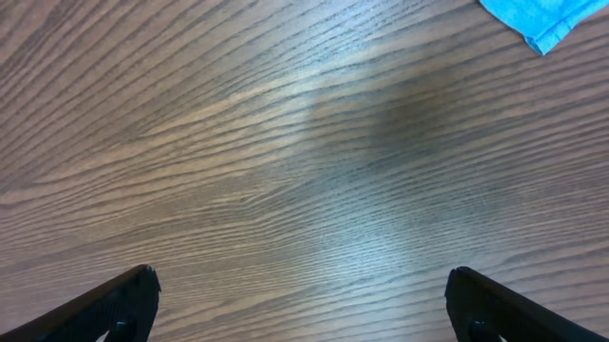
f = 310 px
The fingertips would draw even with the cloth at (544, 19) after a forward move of 4 inches.
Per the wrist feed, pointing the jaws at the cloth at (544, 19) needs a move up.
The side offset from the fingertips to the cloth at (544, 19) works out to 5 inches right.
